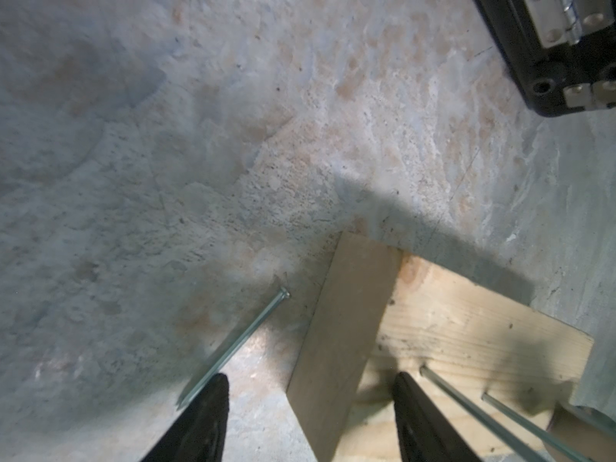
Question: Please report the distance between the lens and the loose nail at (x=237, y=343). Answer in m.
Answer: From where the picture was taken, the loose nail at (x=237, y=343) is about 0.104m away.

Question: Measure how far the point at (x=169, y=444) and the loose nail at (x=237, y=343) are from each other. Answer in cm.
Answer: The distance separating the point at (x=169, y=444) and the loose nail at (x=237, y=343) is roughly 4.1cm.

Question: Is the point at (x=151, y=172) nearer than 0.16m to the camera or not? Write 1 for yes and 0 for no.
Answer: 1

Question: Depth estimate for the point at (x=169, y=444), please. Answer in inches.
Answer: The point at (x=169, y=444) has a depth from the camera of 2.5in.

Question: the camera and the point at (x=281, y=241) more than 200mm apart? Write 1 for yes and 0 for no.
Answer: 0

